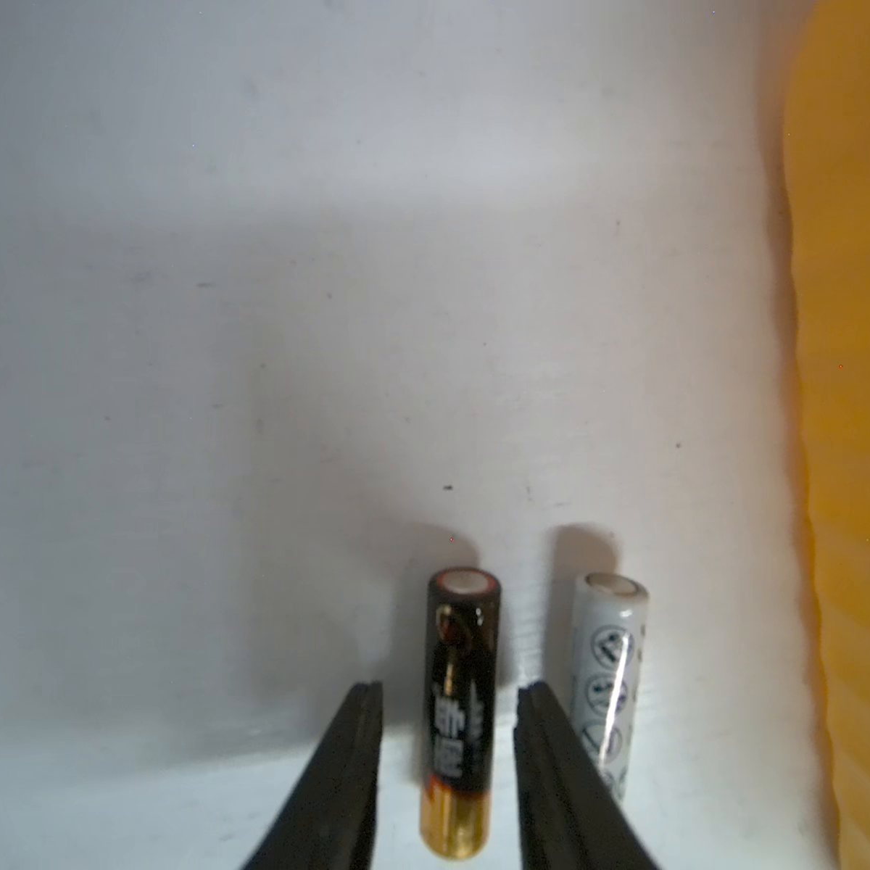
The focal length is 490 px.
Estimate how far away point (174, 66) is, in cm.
8.1
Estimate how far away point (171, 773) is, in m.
0.097
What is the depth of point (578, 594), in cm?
9.5
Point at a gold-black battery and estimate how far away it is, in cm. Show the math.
Position in the image: (462, 593)
Edge pixels: (425, 712), (493, 714)
Span in pixels = sqrt((493 - 425)^2 + (714 - 712)^2) = 68 px
Real span ≈ 1.3 cm
Distance = focal length * real span / span in pixels = 490 * 1.3 / 68 = 9.4 cm
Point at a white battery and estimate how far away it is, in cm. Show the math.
Position in the image: (612, 599)
Edge pixels: (572, 682), (637, 688)
Span in pixels = sqrt((637 - 572)^2 + (688 - 682)^2) = 65 px
Real span ≈ 1.2 cm
Distance = focal length * real span / span in pixels = 490 * 1.2 / 65 = 9.0 cm
